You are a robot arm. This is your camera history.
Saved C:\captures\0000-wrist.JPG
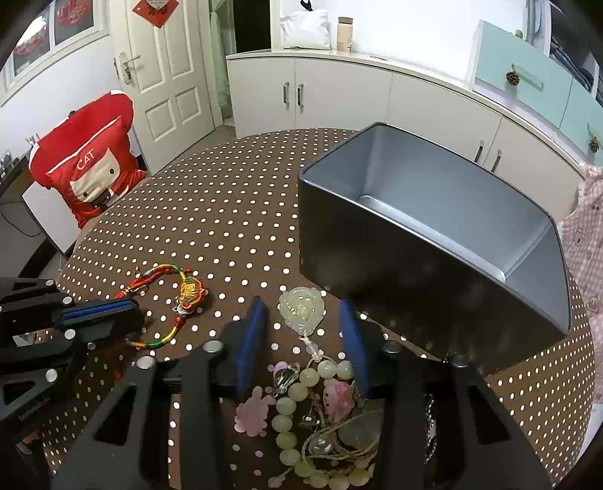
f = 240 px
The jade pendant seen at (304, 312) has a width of 1.0 inches.
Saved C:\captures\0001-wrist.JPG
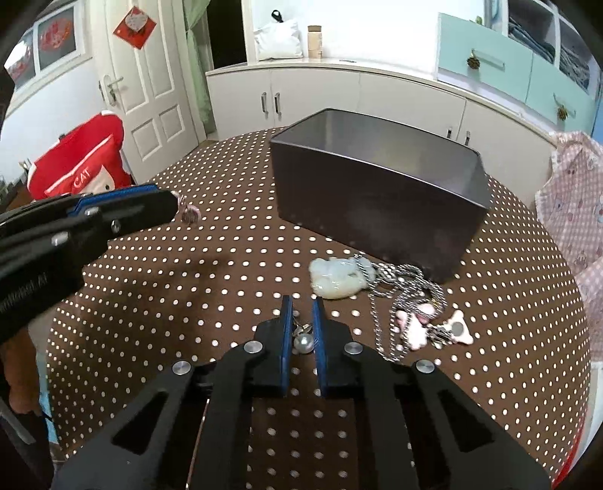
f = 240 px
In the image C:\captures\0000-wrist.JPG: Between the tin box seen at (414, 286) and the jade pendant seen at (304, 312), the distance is 2.4 inches.
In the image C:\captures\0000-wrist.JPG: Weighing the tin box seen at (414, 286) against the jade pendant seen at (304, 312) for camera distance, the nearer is the tin box.
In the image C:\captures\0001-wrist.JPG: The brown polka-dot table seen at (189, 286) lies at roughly 5.8 inches from the camera.
